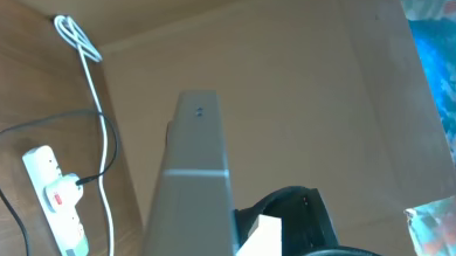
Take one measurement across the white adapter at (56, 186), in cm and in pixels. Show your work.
Actual size ~ 20.4 cm
Endpoints: (40, 146), (85, 255)
Apparent size = sqrt((85 - 40)**2 + (255 - 146)**2) = 118 px
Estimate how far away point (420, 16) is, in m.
2.283
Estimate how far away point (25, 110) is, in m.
0.642
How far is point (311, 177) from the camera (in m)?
0.953
